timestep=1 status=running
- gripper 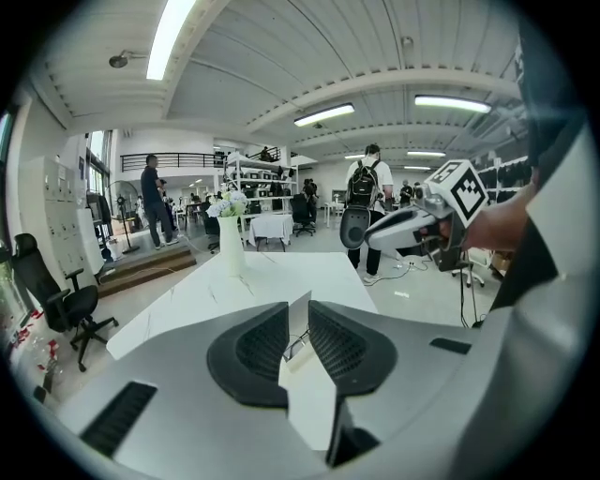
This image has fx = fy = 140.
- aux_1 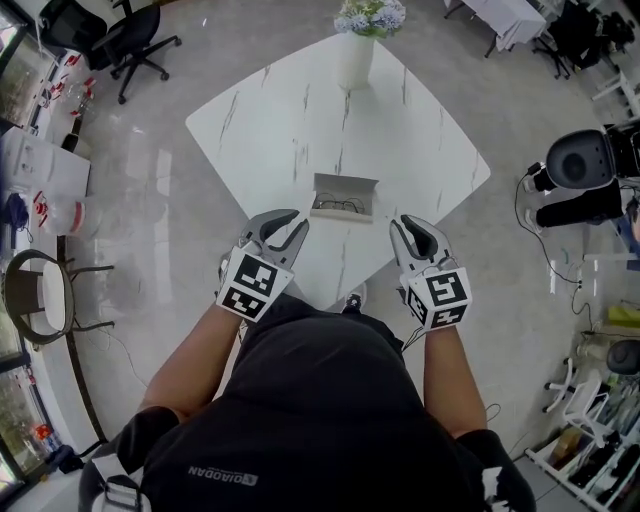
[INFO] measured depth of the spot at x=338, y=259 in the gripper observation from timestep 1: 65 centimeters
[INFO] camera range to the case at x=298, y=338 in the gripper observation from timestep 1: 27 centimeters
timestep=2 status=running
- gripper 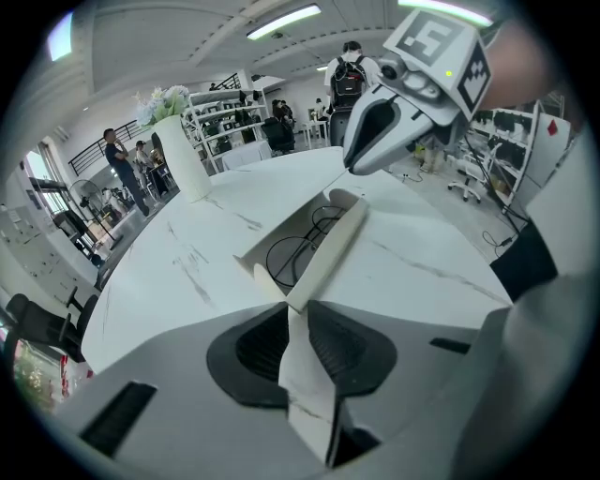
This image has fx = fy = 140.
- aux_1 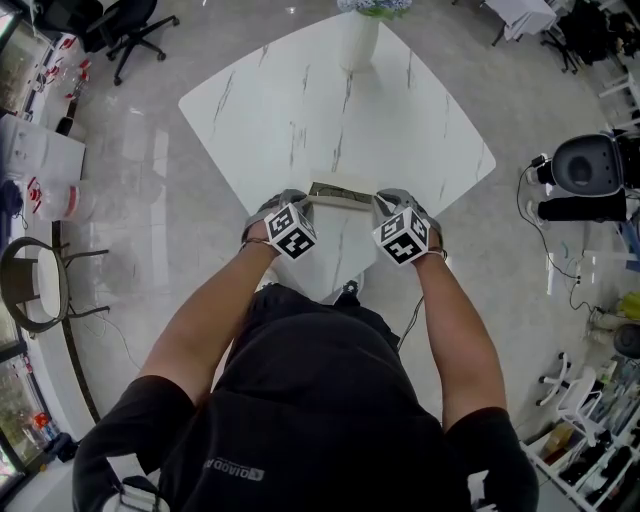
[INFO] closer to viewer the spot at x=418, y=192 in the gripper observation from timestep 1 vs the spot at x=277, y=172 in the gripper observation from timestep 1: The spot at x=418, y=192 in the gripper observation from timestep 1
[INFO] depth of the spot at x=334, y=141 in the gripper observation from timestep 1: 391 centimeters
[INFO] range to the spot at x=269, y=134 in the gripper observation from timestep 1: 358 centimeters
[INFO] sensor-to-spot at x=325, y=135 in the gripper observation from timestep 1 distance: 384 centimeters
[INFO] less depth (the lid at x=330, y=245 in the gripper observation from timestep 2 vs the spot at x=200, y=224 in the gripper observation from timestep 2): The lid at x=330, y=245 in the gripper observation from timestep 2
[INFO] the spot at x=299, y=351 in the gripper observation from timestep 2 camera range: 9 centimeters
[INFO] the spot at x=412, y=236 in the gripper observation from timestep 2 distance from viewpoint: 14 centimeters
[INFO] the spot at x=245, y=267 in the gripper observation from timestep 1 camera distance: 57 centimeters
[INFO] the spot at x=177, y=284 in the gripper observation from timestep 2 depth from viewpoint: 15 centimeters
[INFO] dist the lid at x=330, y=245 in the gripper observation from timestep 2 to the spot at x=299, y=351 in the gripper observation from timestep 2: 10 centimeters
